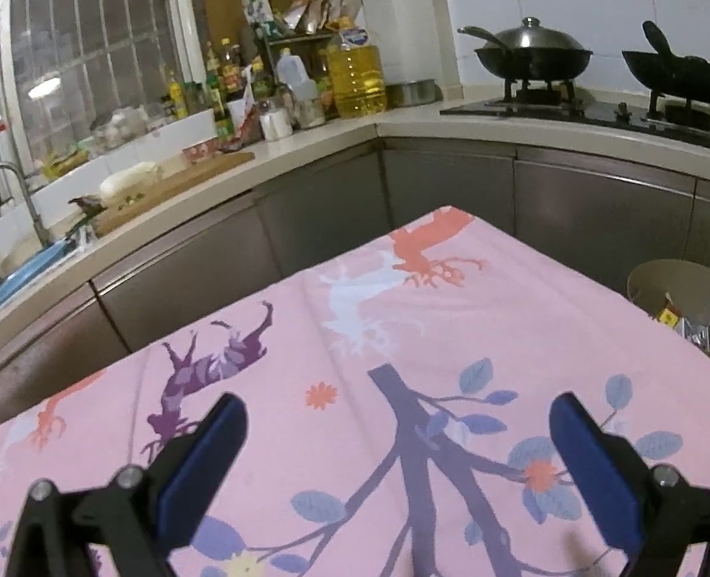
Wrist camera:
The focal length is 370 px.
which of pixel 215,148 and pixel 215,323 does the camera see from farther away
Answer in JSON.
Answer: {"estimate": "pixel 215,148"}
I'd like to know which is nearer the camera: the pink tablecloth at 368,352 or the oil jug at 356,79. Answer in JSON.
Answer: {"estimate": "pink tablecloth"}
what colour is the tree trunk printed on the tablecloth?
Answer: greyish purple
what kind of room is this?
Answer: it's a kitchen, with a stove and a counter running along the walls.
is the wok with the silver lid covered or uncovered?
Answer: it's covered, with the lid sitting on top.
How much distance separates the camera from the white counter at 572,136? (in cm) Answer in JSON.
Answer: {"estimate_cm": 54.0}
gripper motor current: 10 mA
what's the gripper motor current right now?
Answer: the gripper motor current is 10 mA.
